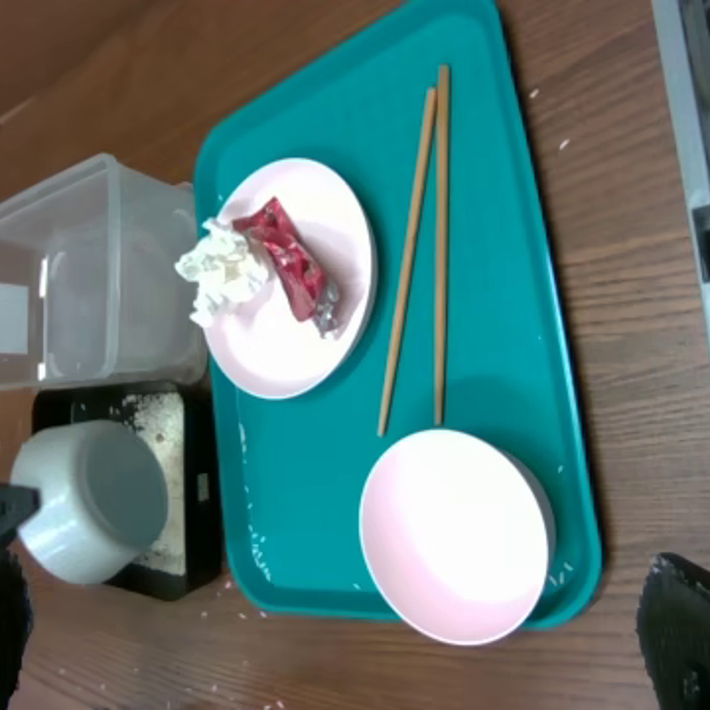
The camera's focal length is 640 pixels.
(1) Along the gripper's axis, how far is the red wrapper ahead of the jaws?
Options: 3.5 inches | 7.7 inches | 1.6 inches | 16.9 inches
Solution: 16.9 inches
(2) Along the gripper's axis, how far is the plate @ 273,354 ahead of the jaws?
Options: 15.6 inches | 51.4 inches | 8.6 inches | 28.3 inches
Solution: 15.6 inches
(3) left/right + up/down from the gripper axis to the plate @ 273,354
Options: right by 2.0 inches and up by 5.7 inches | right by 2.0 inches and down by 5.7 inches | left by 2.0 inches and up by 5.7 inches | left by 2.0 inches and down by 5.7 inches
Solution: left by 2.0 inches and down by 5.7 inches
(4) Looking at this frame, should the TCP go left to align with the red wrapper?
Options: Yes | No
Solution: Yes
